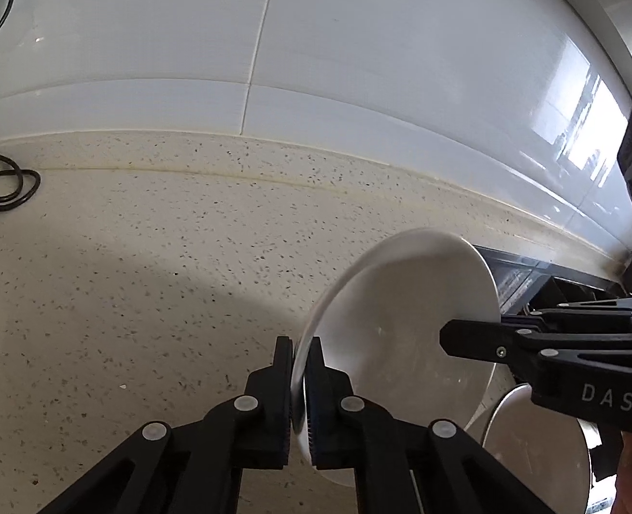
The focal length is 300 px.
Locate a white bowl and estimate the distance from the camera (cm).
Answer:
(402, 321), 15.3 cm

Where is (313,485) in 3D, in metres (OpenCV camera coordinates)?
(0.001, 0.129, 0.132)

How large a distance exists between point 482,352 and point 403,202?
10.00 inches

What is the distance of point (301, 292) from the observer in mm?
218

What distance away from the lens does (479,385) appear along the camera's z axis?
5.39 inches

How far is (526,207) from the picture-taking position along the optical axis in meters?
0.418

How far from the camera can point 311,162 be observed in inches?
12.04

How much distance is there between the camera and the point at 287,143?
291 mm

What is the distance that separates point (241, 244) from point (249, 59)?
175 millimetres

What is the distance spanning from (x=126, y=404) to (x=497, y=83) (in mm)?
465

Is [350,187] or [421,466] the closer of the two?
[421,466]

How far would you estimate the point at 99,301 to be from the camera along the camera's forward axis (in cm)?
15.8

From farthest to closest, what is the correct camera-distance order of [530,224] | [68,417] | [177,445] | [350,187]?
[530,224]
[350,187]
[68,417]
[177,445]

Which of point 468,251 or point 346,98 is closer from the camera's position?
point 468,251

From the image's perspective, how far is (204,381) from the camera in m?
0.150

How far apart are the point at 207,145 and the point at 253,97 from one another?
67 millimetres

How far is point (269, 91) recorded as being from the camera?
0.829 feet

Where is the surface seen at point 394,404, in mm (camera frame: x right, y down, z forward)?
(46, 83, 151)
